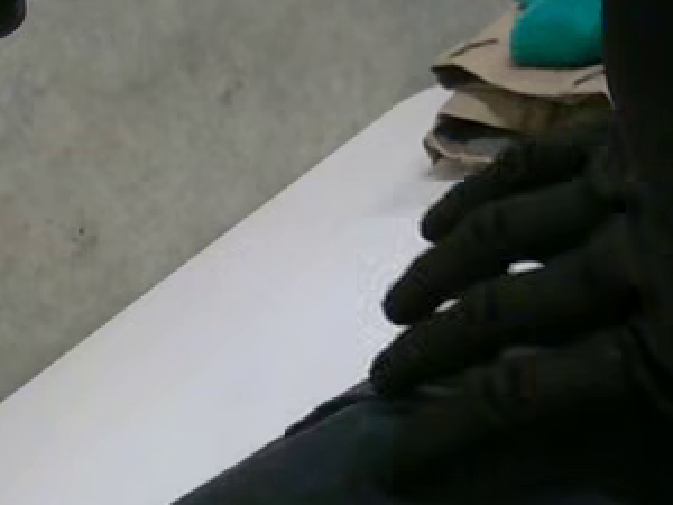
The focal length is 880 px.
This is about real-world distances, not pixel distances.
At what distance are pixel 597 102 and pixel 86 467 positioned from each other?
0.387 m

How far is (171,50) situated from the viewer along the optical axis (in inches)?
31.28

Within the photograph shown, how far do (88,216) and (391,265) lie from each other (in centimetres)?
29.1

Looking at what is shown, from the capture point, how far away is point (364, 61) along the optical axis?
0.962m

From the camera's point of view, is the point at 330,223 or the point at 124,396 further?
the point at 330,223

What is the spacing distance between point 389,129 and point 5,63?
384 millimetres

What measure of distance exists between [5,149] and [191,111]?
7.31 inches

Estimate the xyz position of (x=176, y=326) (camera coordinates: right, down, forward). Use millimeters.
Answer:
(-120, 56, 650)

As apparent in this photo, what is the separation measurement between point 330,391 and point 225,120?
436 millimetres

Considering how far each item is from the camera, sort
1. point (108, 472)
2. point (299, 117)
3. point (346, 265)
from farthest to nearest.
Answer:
point (299, 117) → point (346, 265) → point (108, 472)

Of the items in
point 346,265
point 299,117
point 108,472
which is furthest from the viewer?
point 299,117

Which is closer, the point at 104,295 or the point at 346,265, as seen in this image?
the point at 346,265

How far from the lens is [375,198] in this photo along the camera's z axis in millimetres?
724

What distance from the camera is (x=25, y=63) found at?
69.7 centimetres

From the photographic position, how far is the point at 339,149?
92.9 cm

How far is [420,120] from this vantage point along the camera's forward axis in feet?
2.905

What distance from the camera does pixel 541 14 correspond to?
621 millimetres

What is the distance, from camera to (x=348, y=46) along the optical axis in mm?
947

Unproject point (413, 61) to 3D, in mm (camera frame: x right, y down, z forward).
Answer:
(85, -214, 1016)

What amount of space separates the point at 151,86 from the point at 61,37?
9.2cm

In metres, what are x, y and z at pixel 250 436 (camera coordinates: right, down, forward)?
(-0.045, 0.096, 0.453)

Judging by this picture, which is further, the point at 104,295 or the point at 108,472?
the point at 104,295

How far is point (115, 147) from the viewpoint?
75.2 cm
